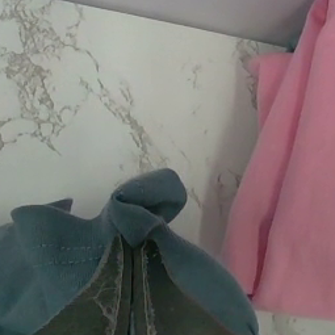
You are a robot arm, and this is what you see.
Q1. Could you estimate how far the spot at pixel x=25, y=81 is from the camera? Use mm. A rough figure will do.
A1. 336 millimeters or so.

Q2. I need the actual distance from the spot at pixel x=221, y=165 to the slate t-shirt located at x=38, y=245, not the on-screen one. Use mm. A rough figure will do.
A2. Roughly 204 millimeters in a straight line.

Q3. How far does the camera sit from the slate t-shirt located at x=38, y=245? Use mm. A rough figure will do.
A3. It's roughly 171 millimeters from the lens.

Q4. What's the distance from my viewpoint to the spot at pixel x=221, y=187? Use mm. A rough figure will do.
A4. Estimated at 353 millimeters.

Q5. Is the spot at pixel x=221, y=165 farther from the camera than the spot at pixel x=251, y=260, or is it the other way around?
A5. It would be the spot at pixel x=221, y=165.

Q6. depth of the spot at pixel x=151, y=99
Use mm. A rough figure will do.
A6. 356 millimeters from the camera.

Q7. Let me know whether the spot at pixel x=7, y=125 is farther from the camera than 200 millimeters. Return a boolean.
A7. True

Q8. What's the distance from my viewpoint to the spot at pixel x=62, y=141? Use mm. A rough figure will do.
A8. Somewhere near 332 millimeters.

